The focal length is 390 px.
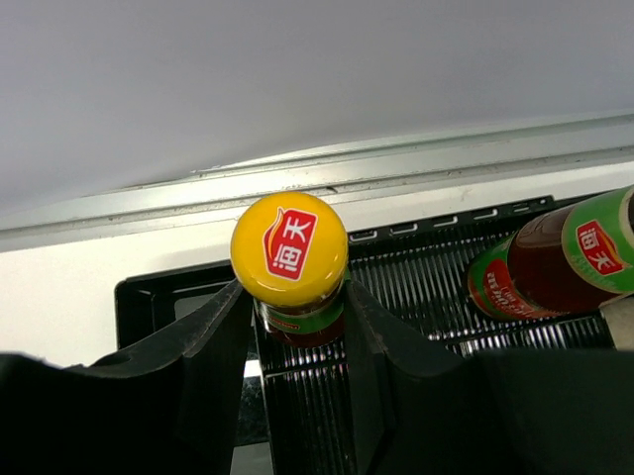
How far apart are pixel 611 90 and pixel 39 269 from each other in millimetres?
478

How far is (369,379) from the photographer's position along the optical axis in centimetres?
6.7

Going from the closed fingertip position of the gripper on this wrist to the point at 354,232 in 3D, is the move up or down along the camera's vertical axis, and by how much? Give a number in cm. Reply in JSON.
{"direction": "up", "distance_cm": 2.5}

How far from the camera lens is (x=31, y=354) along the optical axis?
29.6cm

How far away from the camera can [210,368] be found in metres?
0.084

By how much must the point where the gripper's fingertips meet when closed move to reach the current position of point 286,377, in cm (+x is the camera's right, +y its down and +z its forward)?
(-1.1, 6.9, 9.8)

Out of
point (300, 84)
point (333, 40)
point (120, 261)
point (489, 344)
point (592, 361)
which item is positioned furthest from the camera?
point (120, 261)

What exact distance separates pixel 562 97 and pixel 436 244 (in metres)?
0.155

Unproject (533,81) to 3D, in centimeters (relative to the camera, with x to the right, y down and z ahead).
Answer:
(15.8, -11.6, 27.4)

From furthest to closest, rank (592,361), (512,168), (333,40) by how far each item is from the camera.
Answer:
1. (512,168)
2. (333,40)
3. (592,361)

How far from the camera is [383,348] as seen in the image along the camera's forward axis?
0.081m

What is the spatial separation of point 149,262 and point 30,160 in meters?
0.109

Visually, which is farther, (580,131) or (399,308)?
(580,131)

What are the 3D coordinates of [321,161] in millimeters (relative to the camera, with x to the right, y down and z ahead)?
(7, -72, 340)

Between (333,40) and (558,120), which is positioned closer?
(333,40)

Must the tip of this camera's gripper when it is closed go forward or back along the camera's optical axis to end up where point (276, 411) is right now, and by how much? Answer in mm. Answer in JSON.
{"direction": "forward", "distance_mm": 92}

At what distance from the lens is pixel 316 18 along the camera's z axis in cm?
19.2

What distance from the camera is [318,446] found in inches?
10.04

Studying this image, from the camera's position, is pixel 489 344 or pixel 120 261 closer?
pixel 489 344

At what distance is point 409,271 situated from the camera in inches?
11.38

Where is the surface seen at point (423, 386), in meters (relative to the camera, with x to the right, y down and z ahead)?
(0.013, 0.016, 0.044)

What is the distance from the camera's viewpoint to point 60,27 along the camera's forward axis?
173 millimetres

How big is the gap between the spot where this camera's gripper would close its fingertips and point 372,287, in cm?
14.7

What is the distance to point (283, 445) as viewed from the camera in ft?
0.790

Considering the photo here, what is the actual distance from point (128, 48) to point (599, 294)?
247 mm

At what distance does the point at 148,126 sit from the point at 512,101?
272 mm

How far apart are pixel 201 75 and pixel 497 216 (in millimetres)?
204
